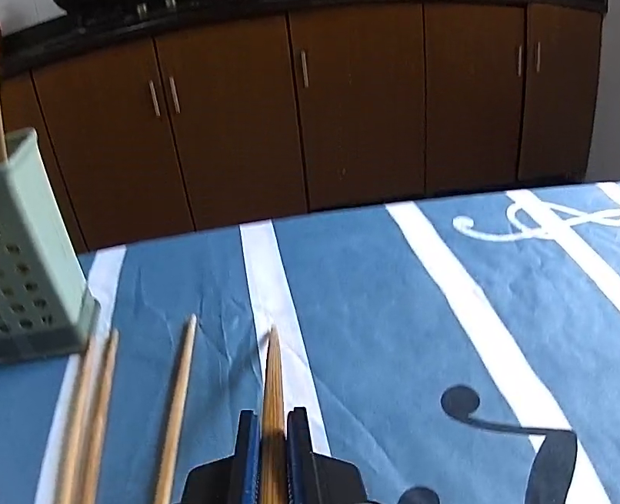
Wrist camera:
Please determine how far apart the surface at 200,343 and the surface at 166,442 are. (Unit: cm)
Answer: 8.0 cm
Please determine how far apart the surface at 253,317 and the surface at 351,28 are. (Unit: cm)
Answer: 122.8 cm
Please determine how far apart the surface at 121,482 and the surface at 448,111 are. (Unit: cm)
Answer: 152.7 cm
